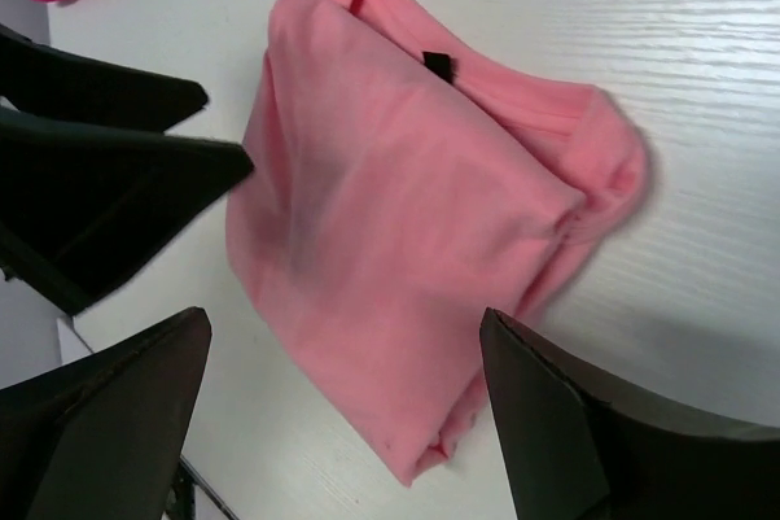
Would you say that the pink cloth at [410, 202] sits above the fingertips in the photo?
Yes

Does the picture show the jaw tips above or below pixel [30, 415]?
Above

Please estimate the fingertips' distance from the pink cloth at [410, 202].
Roughly 10.2 centimeters

